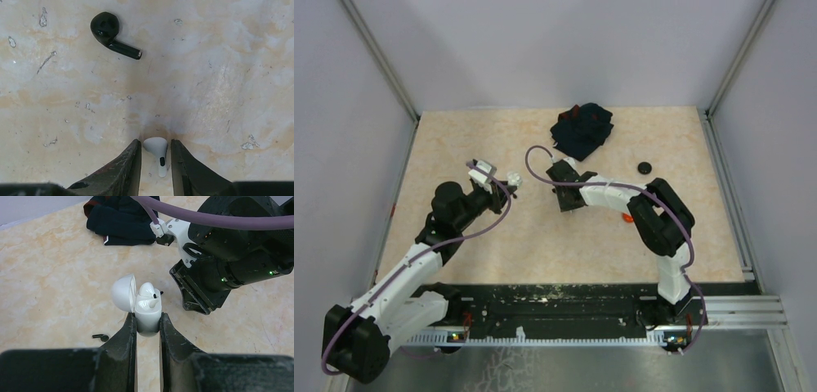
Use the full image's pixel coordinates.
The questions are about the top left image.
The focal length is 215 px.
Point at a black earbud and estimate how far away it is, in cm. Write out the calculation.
Pixel: (110, 31)
Edges: (97, 15), (126, 56)
Apparent size = sqrt((126 - 97)**2 + (56 - 15)**2) = 50 px
True size ~ 2.7 cm
Depth = focal length * true size / apparent size = 215 * 2.7 / 50 = 11.6 cm
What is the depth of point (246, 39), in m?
0.128
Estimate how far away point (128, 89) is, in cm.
13.8
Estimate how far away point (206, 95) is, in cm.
14.0
